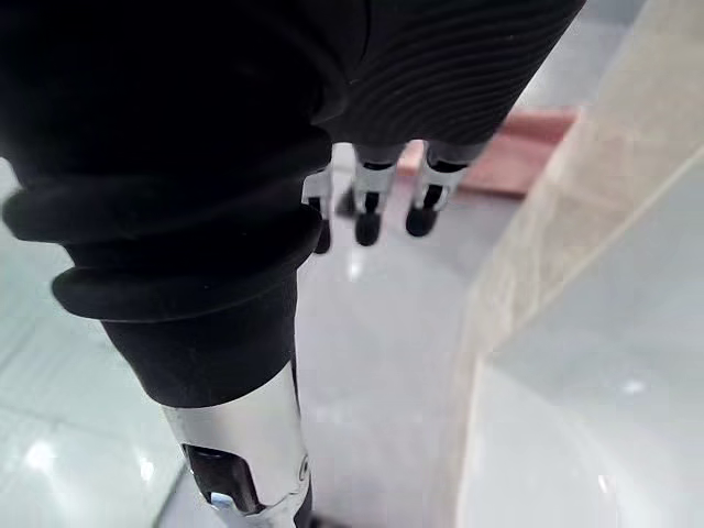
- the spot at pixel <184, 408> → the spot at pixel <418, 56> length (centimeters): 8.6
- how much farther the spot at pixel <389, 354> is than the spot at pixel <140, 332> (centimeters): 42.7
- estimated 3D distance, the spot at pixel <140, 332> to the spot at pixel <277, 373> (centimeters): 2.8
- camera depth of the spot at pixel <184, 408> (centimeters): 6.8
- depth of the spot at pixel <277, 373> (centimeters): 7.3
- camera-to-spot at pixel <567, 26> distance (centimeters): 6.9
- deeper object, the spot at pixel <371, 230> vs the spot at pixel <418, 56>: spot at pixel <371, 230>
